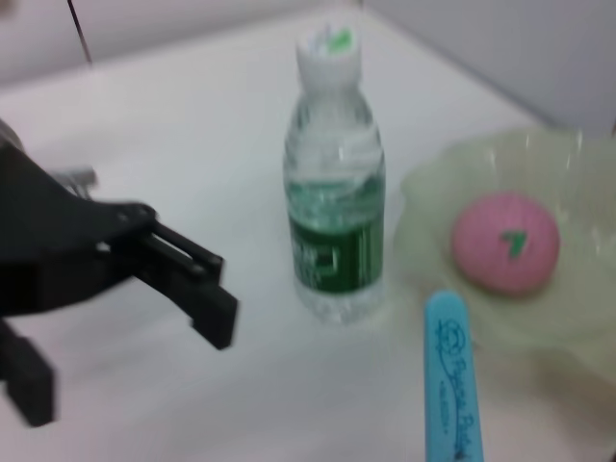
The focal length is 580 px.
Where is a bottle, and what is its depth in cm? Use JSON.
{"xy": [334, 161], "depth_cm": 30.6}
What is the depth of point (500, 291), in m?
0.377
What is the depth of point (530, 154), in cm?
43.4
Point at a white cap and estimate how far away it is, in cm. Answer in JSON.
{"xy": [328, 53], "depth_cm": 27.7}
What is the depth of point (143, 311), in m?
0.403
